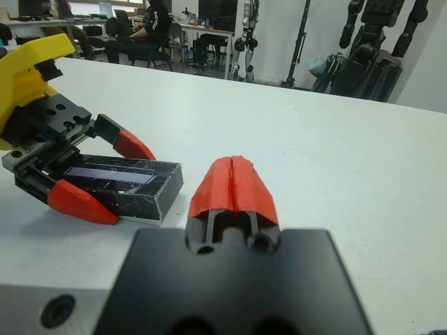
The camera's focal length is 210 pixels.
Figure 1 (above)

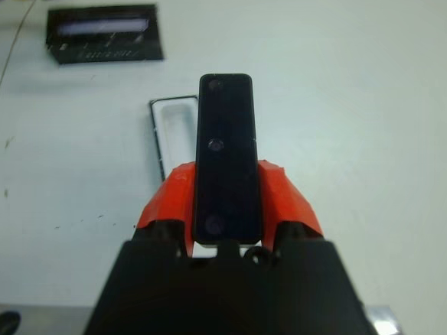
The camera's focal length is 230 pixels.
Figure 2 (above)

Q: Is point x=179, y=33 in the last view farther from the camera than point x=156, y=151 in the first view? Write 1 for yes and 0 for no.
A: 1
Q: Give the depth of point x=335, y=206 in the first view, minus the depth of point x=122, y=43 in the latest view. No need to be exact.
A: -4 cm
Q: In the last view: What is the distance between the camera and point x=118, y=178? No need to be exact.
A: 21 cm
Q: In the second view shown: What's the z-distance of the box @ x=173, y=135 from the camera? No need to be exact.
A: 22 cm
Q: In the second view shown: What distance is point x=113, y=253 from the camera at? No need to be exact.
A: 19 cm
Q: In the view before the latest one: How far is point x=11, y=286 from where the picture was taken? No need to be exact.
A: 11 cm
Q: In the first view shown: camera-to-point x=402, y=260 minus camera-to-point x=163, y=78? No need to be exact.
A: -27 cm
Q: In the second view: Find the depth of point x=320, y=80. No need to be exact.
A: 28 cm
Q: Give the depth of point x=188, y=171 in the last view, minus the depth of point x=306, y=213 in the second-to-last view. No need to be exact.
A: -7 cm
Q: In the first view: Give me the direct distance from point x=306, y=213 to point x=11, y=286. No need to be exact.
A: 20 cm
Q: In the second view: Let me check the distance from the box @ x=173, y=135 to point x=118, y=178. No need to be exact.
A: 6 cm
